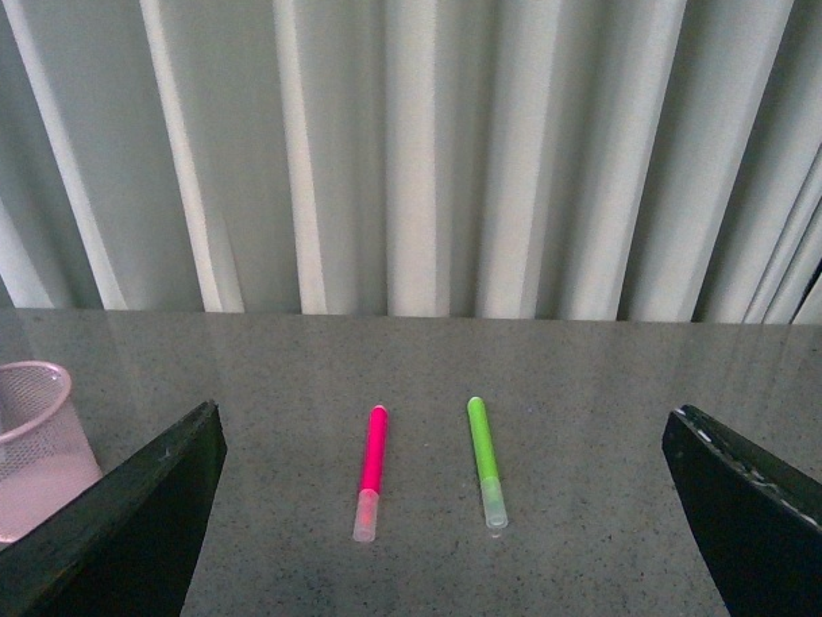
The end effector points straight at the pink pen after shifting 20 mm to the left and 261 mm down.
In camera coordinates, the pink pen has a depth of 457 mm.
